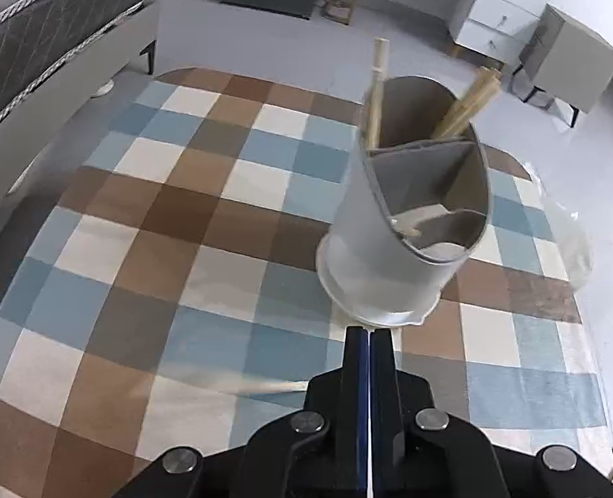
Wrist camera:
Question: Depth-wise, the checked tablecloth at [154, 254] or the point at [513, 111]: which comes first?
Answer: The checked tablecloth at [154, 254].

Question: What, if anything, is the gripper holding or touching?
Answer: Possibly a thin, pale stick at its tip

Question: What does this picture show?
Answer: A black gripper reaches over a table with a brown, blue and white checked cloth, where a grey divided holder contains some wooden sticks and a pale stick lies near the gripper's tip.

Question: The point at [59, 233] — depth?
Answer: 0.339 metres.

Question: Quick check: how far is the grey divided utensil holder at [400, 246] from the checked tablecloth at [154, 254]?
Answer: 0.217 metres.

